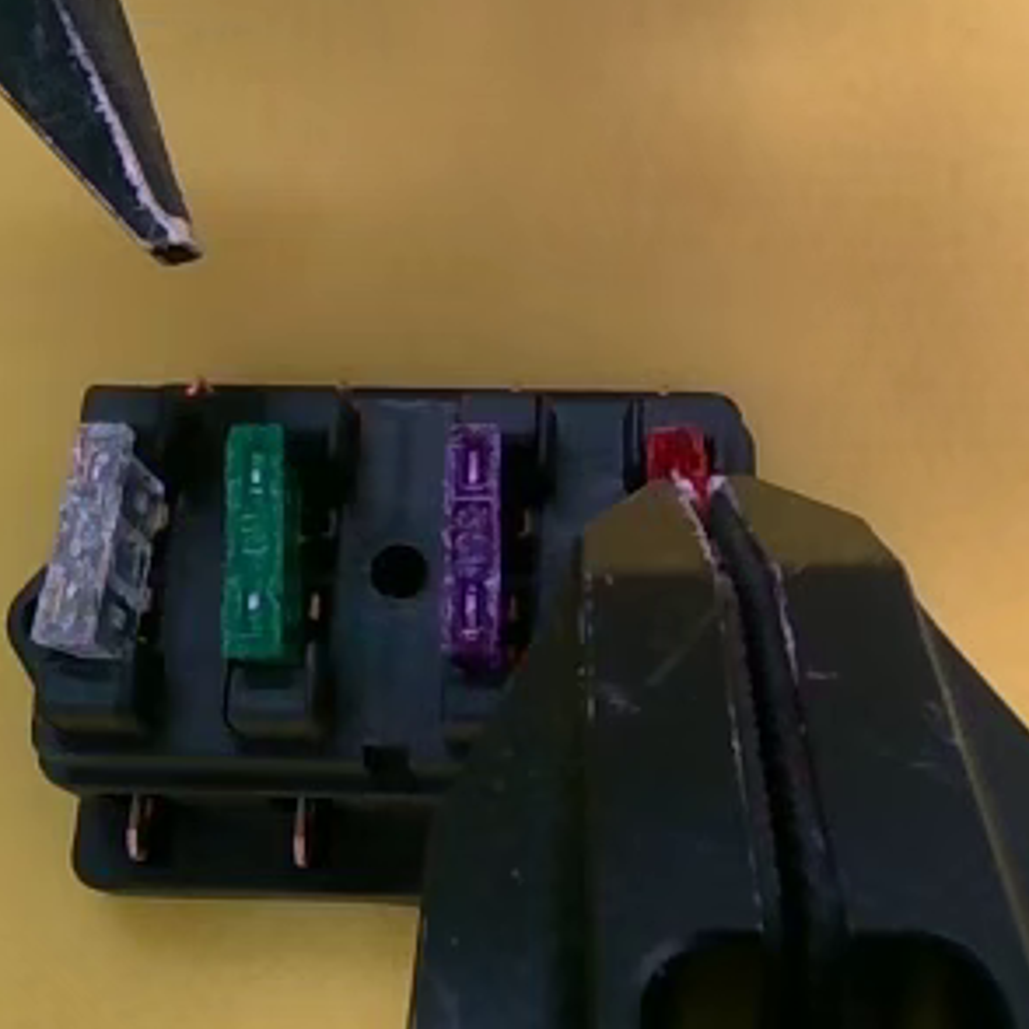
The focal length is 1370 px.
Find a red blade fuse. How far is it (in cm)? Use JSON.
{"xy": [470, 453], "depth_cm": 13.4}
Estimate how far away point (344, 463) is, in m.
0.138
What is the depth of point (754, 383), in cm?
15.6
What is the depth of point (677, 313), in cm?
16.0
